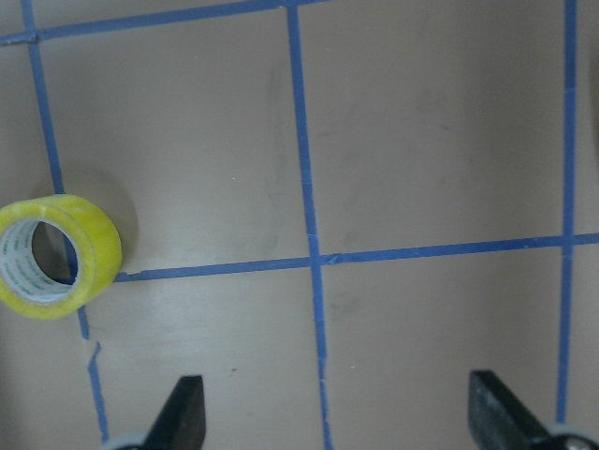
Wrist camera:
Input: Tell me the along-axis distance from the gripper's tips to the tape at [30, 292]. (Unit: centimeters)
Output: Approximately 24.8 centimeters.
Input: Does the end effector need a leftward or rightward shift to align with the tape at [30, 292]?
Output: Left.
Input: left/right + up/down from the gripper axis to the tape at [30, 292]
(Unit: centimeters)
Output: 27.0 centimeters to the left / 2.9 centimeters down.
